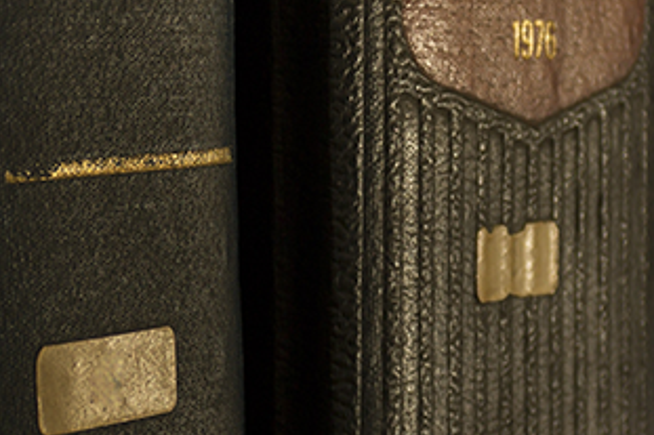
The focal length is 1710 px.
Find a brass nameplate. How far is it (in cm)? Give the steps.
Pixel: (106, 381)
Endpoints: (38, 402), (175, 360)
Span in the image = √((175 − 38)² + (402 − 360)²) = 143 px
Real span ≈ 1.5 cm
Distance = focal length × real span / span in the image = 1710 × 1.5 / 143 = 17.9 cm
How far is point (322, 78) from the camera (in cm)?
19.5
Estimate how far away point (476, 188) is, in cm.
20.1
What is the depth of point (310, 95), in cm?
19.7
